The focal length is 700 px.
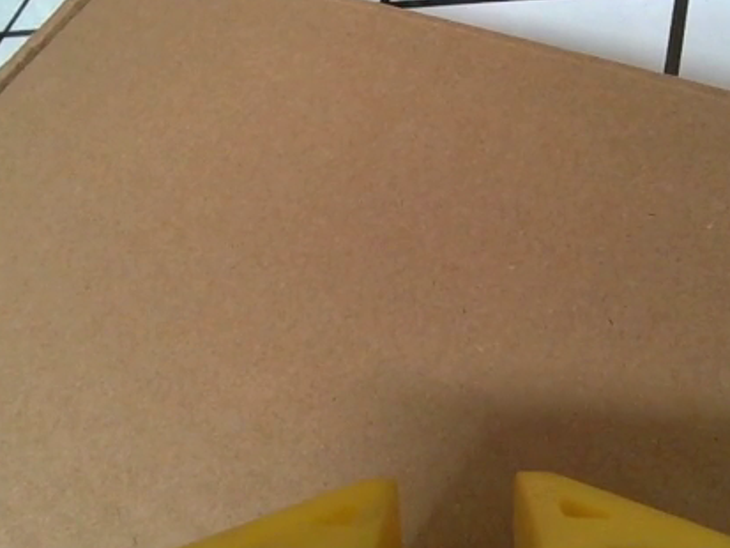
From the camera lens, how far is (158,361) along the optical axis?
0.142 m

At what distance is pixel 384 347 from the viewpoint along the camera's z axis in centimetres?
12.3

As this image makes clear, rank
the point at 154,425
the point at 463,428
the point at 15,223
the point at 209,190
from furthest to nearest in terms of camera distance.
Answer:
the point at 15,223, the point at 209,190, the point at 154,425, the point at 463,428

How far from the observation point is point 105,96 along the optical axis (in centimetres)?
18.3

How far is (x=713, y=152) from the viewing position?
11.3 cm

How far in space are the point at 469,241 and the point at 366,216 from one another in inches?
0.86

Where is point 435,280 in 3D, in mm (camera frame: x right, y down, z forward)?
(13, 1, 123)

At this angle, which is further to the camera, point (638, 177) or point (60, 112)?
point (60, 112)

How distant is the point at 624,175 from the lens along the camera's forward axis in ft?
0.385

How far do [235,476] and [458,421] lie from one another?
0.135ft

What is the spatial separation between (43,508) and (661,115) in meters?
0.132

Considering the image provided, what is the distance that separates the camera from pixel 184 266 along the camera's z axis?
151 mm

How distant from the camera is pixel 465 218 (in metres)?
0.125

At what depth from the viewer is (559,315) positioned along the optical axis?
112mm

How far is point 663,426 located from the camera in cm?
9.9

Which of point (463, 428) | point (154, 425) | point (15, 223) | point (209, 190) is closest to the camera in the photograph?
point (463, 428)

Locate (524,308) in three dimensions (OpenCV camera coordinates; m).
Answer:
(0.027, 0.006, 0.115)

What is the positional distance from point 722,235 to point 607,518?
0.057m

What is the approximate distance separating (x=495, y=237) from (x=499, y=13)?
124 mm

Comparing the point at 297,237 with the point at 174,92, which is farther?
the point at 174,92

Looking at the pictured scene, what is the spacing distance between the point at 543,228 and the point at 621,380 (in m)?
0.030

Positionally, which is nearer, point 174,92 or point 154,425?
point 154,425

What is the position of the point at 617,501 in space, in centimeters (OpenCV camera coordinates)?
(2.9, 2.6, 7.8)
